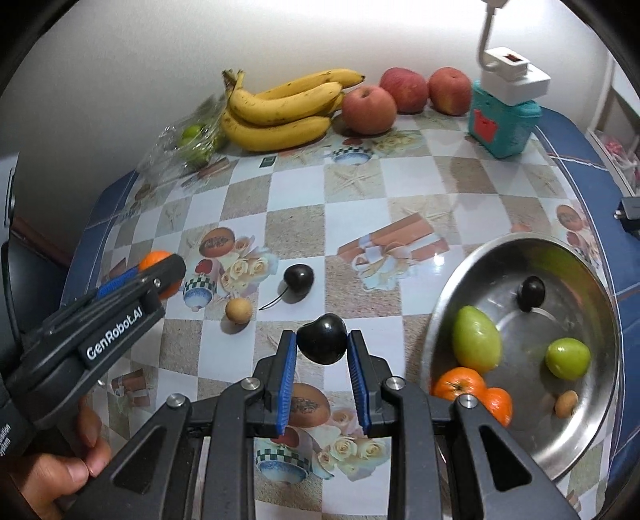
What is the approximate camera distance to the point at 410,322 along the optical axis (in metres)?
0.193

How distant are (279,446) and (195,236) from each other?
0.863ft

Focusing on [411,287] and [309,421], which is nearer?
[309,421]

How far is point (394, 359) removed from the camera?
0.185m

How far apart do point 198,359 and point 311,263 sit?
155 millimetres

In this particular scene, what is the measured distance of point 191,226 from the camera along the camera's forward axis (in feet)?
0.982

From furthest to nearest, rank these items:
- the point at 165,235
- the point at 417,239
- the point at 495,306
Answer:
the point at 165,235 → the point at 417,239 → the point at 495,306

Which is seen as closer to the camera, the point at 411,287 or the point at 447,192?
the point at 411,287

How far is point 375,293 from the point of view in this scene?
0.688 feet

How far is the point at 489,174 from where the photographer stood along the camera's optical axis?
22.4 cm

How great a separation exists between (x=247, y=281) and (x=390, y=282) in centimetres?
14.1

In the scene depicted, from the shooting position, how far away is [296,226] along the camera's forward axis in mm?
255

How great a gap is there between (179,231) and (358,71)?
38.2cm

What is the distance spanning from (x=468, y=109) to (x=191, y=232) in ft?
1.450

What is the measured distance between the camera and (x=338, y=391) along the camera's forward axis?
185 mm

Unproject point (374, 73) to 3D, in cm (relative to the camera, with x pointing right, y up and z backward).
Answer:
(9.3, 33.6, -30.0)

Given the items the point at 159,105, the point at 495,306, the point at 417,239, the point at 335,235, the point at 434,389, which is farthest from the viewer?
the point at 159,105

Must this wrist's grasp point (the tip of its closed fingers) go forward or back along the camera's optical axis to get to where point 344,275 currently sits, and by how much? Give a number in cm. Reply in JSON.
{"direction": "forward", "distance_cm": 9.3}

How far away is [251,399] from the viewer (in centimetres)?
7.3

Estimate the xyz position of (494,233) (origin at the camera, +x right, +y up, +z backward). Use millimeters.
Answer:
(177, 42, -198)

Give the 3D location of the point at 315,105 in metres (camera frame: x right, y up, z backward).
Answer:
(-0.005, 0.219, -0.263)

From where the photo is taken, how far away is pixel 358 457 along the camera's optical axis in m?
0.159

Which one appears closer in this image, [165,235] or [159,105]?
[165,235]

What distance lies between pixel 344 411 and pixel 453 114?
409mm

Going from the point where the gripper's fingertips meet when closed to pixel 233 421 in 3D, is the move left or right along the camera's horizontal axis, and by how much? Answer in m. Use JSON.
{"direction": "left", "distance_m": 0.026}

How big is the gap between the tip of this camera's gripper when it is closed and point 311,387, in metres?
0.085

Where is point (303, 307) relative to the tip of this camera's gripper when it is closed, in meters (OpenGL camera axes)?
(-0.015, 0.007, -0.092)
